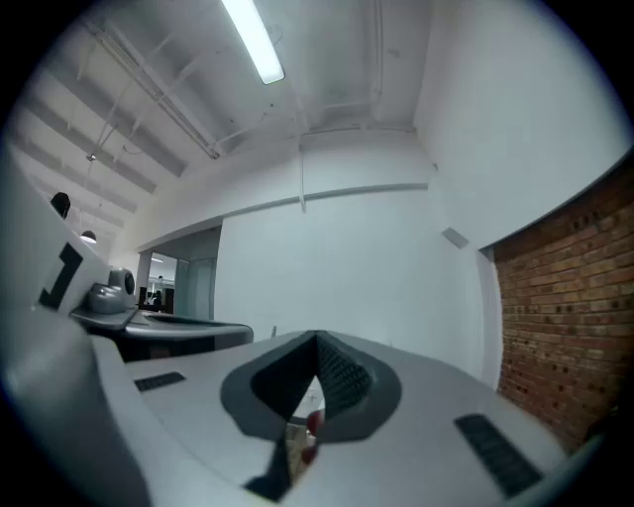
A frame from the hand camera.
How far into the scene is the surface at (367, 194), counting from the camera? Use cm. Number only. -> 127
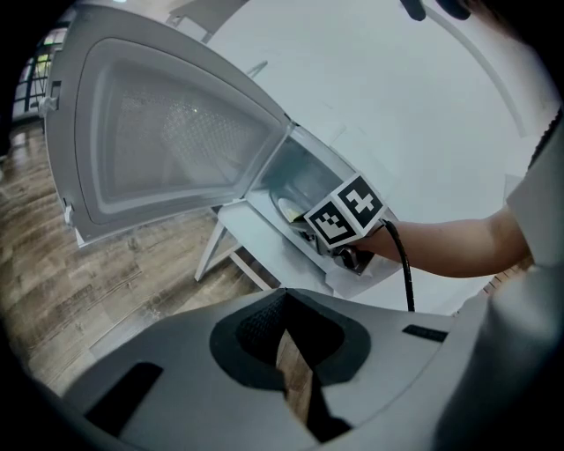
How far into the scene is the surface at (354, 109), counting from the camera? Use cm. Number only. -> 43
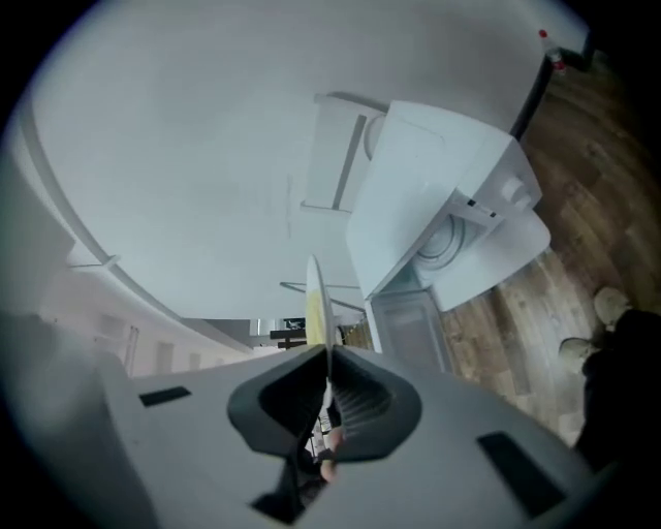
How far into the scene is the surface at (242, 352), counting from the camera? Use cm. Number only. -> 317
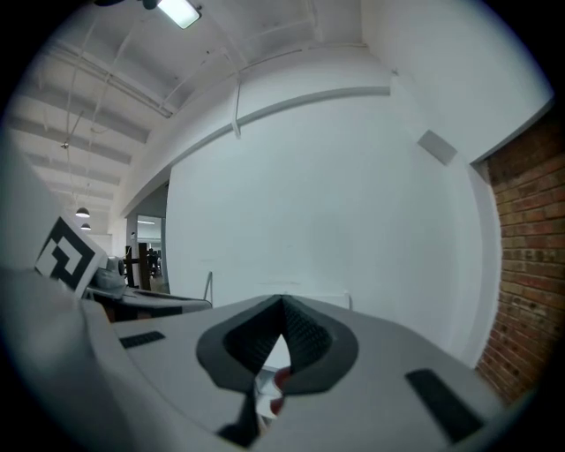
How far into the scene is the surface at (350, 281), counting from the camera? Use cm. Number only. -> 58
